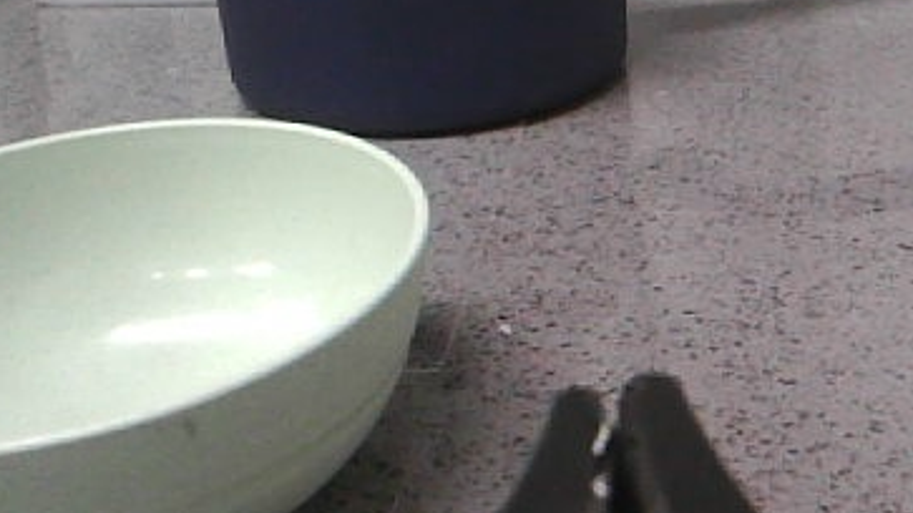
### L/R offset to the green bowl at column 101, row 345 from the tips?
1. 12.5 cm to the left 2. 12.5 cm to the right
1. 12.5 cm to the left

### Give me the depth of the green bowl.
1. 56.6 cm 2. 29.9 cm
2. 29.9 cm

